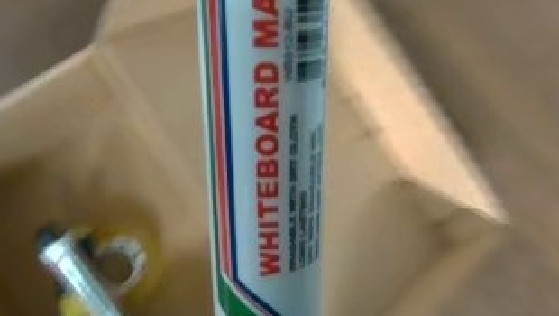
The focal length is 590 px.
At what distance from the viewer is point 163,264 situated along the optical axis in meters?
0.37

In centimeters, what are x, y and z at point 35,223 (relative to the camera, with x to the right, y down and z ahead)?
(-15.5, 4.1, 36.8)

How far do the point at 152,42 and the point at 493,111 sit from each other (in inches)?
9.28

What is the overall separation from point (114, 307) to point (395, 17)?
0.871ft

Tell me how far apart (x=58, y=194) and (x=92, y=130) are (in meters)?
0.05

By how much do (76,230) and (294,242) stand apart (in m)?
0.32

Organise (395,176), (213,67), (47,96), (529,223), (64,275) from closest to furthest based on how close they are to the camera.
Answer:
(213,67) < (47,96) < (64,275) < (395,176) < (529,223)

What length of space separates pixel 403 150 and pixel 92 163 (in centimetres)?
19.6

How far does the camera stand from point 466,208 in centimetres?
36.2

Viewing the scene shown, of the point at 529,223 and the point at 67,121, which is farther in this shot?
the point at 529,223

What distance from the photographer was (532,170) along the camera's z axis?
1.304ft

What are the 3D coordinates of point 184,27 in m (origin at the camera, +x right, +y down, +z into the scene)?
(-0.050, -0.069, 0.312)

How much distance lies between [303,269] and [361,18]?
0.935 ft

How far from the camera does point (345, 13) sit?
0.35 metres

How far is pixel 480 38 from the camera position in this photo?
408 millimetres

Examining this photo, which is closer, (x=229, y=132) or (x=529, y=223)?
(x=229, y=132)

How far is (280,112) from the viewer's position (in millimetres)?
69

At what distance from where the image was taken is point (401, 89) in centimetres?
34.0

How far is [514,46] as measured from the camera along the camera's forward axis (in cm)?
41.0

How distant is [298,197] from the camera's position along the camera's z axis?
0.239 ft

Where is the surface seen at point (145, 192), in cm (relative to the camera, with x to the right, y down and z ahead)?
(-8.7, 2.2, 37.6)

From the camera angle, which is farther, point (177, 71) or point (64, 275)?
point (64, 275)

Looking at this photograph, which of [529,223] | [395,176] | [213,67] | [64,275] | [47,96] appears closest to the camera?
[213,67]
